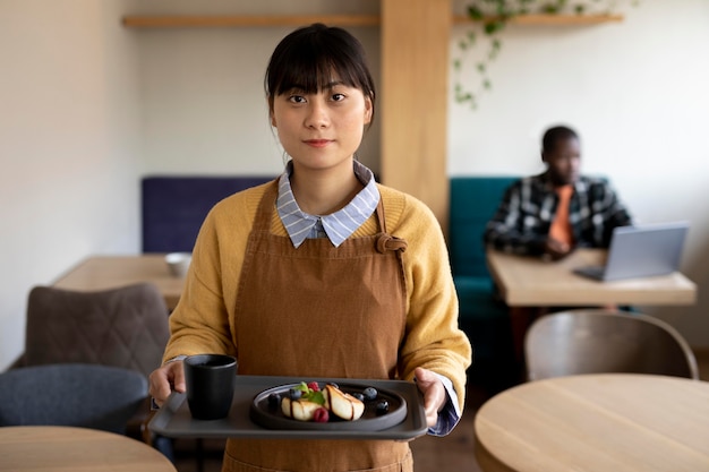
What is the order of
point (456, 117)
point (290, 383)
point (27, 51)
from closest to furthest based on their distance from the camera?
point (290, 383) < point (27, 51) < point (456, 117)

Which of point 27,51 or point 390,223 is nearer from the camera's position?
point 390,223

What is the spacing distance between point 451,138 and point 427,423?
11.9 feet

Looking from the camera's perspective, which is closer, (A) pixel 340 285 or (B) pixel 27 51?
(A) pixel 340 285

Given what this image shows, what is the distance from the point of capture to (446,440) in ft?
12.2

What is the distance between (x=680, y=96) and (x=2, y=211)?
3.40m

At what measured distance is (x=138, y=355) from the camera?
283 cm

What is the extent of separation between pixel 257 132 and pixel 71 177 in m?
1.32

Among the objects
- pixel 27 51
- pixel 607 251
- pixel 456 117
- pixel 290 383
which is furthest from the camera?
pixel 456 117

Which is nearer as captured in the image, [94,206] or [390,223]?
[390,223]

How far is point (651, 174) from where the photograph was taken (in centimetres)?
476

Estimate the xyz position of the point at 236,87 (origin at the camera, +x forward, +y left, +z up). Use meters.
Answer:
(4.79, 0.63, 0.79)

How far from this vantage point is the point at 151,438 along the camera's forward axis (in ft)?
8.25

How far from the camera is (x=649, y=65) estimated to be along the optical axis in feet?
15.4

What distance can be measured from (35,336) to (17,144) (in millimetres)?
762

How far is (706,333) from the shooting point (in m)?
4.84

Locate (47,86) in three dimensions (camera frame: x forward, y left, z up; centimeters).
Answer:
(343, 117, 57)

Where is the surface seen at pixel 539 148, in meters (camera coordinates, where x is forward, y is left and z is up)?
(4.80, -0.99, 0.47)

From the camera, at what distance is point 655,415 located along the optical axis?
77.2 inches

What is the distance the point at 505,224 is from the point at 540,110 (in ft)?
3.30

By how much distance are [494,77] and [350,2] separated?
853 millimetres

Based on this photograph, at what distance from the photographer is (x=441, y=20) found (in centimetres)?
437

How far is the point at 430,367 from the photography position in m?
1.39
